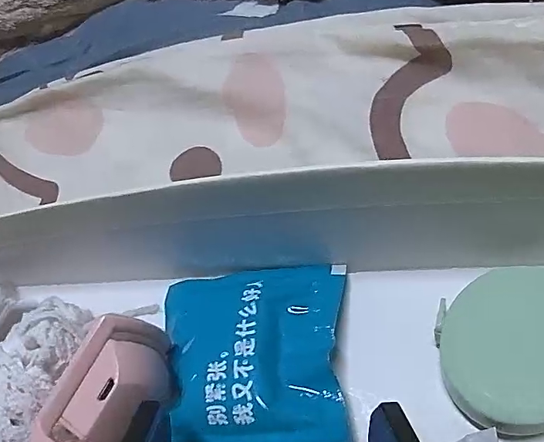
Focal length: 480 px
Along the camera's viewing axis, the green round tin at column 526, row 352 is 0.112 meters out.
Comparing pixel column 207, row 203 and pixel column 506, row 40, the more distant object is pixel column 506, row 40.
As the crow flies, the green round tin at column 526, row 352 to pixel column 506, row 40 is 0.123 meters.
